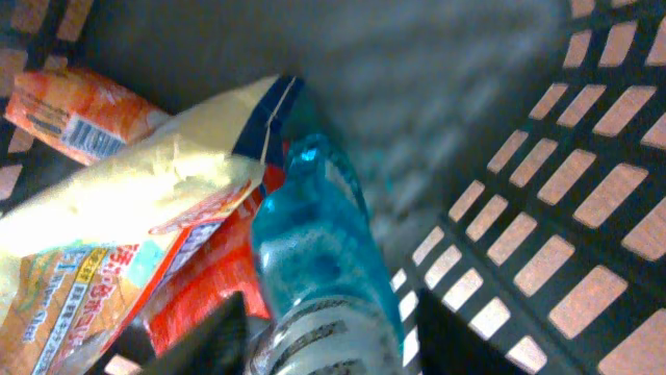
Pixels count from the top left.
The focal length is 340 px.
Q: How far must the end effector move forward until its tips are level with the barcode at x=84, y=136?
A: 8.5 cm more.
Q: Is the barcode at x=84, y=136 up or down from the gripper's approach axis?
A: You'd move up.
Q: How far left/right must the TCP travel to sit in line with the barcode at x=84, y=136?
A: From here, 12.0 cm to the left.
